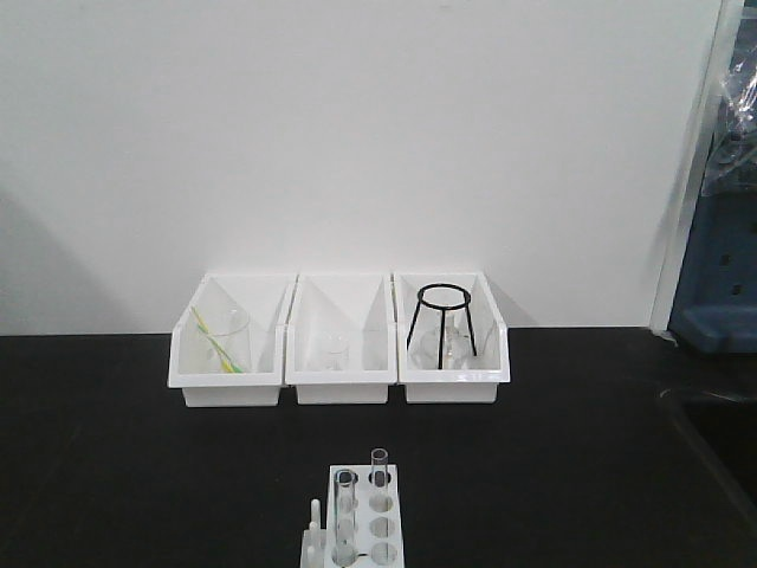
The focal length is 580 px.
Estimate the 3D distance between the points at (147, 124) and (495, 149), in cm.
53.8
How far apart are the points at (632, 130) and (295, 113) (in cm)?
52.3
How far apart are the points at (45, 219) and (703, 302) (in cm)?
110.3
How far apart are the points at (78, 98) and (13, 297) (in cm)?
36.7
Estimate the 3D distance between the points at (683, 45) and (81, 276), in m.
1.019
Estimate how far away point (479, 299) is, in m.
0.975
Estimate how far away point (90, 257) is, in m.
0.970
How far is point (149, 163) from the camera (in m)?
0.913
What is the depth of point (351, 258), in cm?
98.5
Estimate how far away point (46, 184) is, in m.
0.910
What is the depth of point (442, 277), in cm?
98.5
